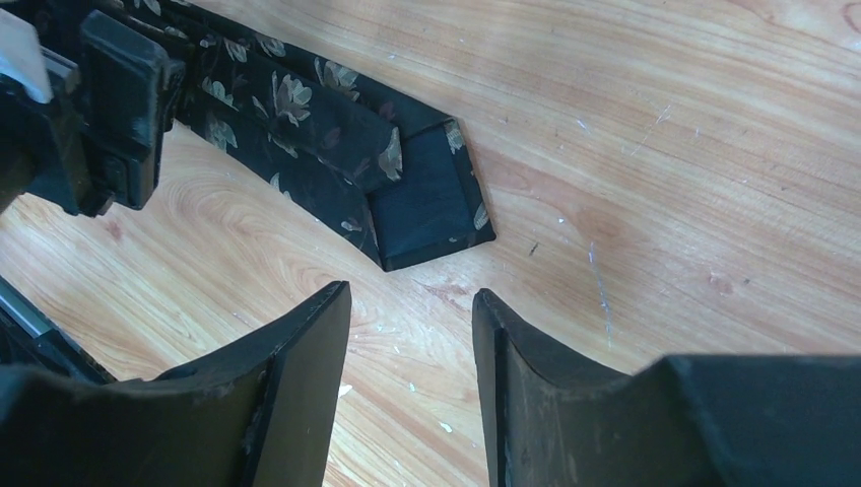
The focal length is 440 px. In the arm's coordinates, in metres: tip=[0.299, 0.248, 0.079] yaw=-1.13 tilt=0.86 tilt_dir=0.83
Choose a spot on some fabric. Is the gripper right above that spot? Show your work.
Fabric: at (359, 151)
Where the gripper would land: (468, 267)
Gap right in the picture ≈ -0.046 m
Gap up in the picture ≈ 0.054 m
Picture right, in the arm's axes = (cos(yaw), sin(yaw)) = (cos(-1.13), sin(-1.13)) = (0.427, -0.904)
Picture up, in the arm's axes = (-sin(yaw), cos(yaw)) = (0.904, 0.427)
Move = gap right × picture right + gap up × picture up = -0.046 × (0.427, -0.904) + 0.054 × (0.904, 0.427) = (0.029, 0.065) m
Target = tip + move = (0.299, 0.248) + (0.029, 0.065) = (0.328, 0.313) m
Length of the move = √(0.029² + 0.065²) = 0.071 m
Lined up (within 0.02 m)? 0.071 ≥ 0.02, so no
